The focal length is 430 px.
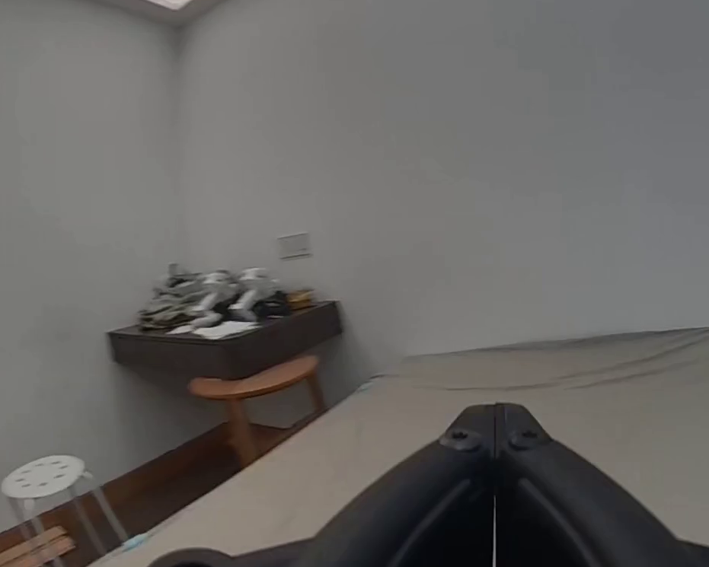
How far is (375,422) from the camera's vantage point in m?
1.15

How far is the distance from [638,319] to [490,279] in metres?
0.54

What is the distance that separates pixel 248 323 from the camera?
5.151ft

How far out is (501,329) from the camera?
1481 millimetres

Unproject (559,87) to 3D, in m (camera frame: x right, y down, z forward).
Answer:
(0.651, -0.649, 1.209)

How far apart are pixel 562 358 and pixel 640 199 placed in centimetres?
57.6

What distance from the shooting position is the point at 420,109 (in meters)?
1.49

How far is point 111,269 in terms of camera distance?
77.87 inches

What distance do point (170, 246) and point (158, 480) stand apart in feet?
3.87

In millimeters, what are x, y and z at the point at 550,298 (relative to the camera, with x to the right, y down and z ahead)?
(654, 63, 1362)

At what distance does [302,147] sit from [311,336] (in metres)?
0.79

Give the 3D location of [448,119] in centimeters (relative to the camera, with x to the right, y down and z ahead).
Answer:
(31.6, -58.3, 144.2)

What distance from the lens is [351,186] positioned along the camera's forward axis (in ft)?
5.61

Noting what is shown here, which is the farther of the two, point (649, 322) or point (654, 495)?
point (649, 322)

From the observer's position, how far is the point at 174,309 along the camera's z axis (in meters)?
1.82

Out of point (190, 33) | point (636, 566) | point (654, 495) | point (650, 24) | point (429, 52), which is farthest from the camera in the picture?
point (190, 33)

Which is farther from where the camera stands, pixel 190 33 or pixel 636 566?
pixel 190 33

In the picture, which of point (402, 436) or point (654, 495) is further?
point (402, 436)

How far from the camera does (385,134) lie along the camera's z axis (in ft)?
5.20

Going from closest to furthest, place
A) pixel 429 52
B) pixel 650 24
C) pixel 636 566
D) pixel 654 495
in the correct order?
pixel 636 566
pixel 654 495
pixel 650 24
pixel 429 52

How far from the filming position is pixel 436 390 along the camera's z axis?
4.160 feet

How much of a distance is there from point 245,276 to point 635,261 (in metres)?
1.41

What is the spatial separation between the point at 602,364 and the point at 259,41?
2003 millimetres
